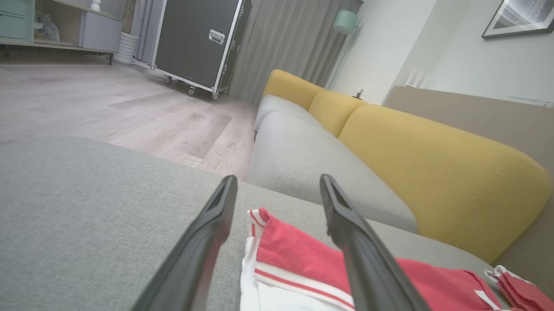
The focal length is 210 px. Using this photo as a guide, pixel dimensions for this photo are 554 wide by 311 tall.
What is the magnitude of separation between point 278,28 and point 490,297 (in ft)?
12.007

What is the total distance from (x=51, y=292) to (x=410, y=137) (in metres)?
1.145

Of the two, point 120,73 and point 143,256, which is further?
point 120,73

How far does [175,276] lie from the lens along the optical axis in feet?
0.182

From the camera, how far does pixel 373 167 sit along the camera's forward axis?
1129mm

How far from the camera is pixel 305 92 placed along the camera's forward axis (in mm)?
2675

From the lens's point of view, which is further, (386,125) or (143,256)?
(386,125)

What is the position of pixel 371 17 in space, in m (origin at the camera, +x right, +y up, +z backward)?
(1.209, 1.883, -2.634)

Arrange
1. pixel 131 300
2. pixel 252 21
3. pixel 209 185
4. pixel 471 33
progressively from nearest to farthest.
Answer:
pixel 131 300 < pixel 209 185 < pixel 471 33 < pixel 252 21

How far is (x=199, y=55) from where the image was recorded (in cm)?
222.8

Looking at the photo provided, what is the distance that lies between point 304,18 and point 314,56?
21.77 inches

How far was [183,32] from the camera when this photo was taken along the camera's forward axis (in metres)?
2.133

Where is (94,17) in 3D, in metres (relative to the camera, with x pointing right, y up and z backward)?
(-1.629, 1.322, -1.786)

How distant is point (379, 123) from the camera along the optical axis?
1239 mm

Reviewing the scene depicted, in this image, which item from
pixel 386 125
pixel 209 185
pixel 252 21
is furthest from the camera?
pixel 252 21

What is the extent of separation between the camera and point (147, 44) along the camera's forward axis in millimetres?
3016

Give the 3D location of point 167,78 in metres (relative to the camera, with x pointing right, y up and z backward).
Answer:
(-1.297, 1.021, -2.484)

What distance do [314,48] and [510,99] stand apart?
9.009 ft

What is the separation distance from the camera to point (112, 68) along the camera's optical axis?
2163 millimetres

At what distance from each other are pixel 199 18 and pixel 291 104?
1.266 metres

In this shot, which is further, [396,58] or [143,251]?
[396,58]

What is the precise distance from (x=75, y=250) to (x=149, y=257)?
2.37 inches

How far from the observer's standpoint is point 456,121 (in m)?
1.101
